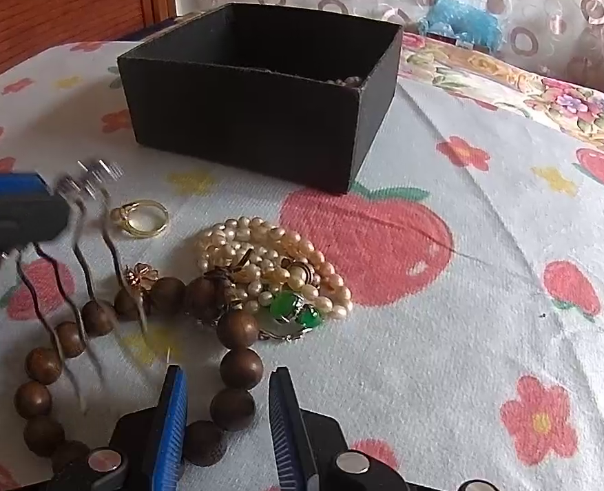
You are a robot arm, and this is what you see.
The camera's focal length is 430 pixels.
1. Determine whether point (391, 397) is located at a distance greater than 10 centimetres from the camera.
yes
2. For this image, is point (394, 440) less than 20 centimetres away from the camera?
yes
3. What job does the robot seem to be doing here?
It seems to be sorting or moving jewelry and accessories between the table and a box.
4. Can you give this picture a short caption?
Jewelry on a fruit-and-flower tablecloth
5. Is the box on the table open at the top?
Yes, it's open.
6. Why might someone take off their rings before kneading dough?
So dough doesn't get stuck in them
7. Say the depth of the spot at (85, 268).
16.3 centimetres
